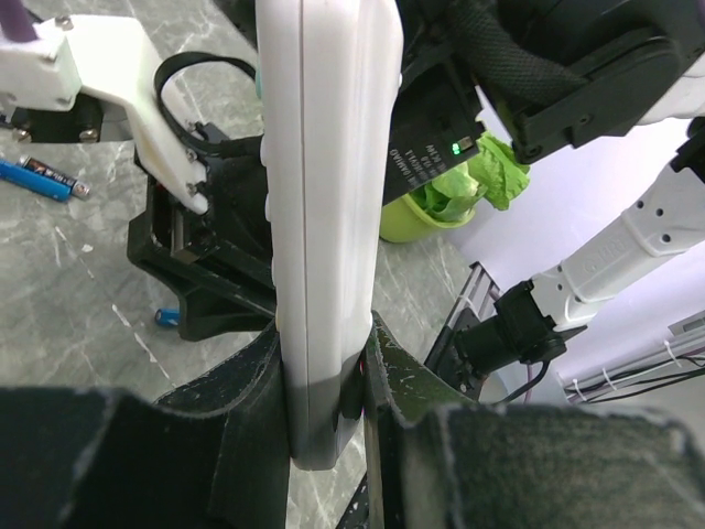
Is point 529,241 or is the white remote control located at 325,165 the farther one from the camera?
Point 529,241, by depth.

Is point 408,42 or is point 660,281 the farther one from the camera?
Point 660,281, by depth.

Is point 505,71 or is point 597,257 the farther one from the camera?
Point 597,257, by depth.

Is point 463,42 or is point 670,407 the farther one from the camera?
Point 670,407, by depth.

